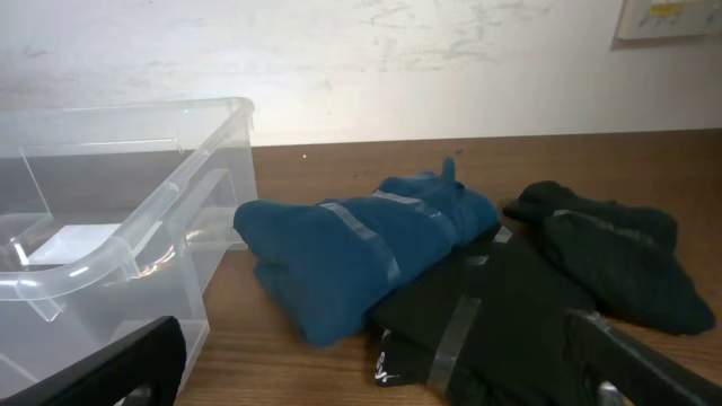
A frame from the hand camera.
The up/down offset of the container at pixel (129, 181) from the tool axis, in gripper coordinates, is 7.6 cm down.
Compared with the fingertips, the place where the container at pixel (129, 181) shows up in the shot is higher.
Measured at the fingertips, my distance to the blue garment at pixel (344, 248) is 17.0 cm.
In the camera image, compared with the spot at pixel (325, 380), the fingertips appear higher.
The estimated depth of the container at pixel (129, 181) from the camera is 40.6 cm.
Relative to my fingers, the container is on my left.
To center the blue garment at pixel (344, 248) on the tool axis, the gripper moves 1.0 cm to the left and 7.0 cm down.
